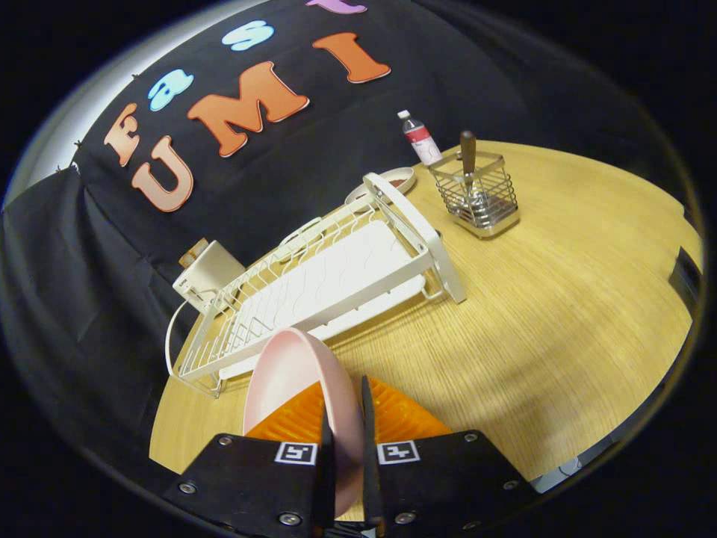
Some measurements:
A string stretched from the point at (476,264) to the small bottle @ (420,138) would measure 0.423 metres.
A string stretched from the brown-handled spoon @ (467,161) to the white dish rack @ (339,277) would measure 0.257 metres.
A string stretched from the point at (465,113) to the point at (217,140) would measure 0.821 metres.
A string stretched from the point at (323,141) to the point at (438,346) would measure 0.717 metres.
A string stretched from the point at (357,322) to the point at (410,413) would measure 0.172 metres.
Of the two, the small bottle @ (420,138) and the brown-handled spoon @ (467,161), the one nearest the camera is the brown-handled spoon.
